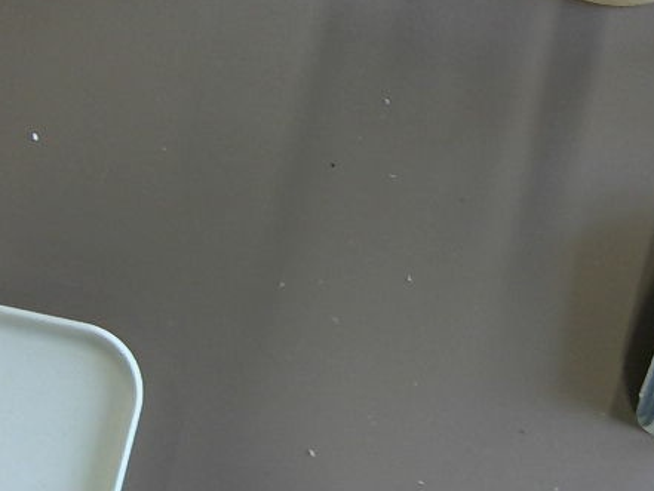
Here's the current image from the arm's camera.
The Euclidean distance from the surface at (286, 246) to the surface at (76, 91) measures 0.132 metres.
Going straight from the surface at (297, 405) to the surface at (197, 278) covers 0.081 metres.
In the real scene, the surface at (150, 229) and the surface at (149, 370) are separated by 0.070 metres, point to point.
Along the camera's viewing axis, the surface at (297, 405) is 0.347 metres out.
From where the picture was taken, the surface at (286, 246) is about 0.349 metres away.
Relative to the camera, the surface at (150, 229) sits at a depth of 0.346 metres.
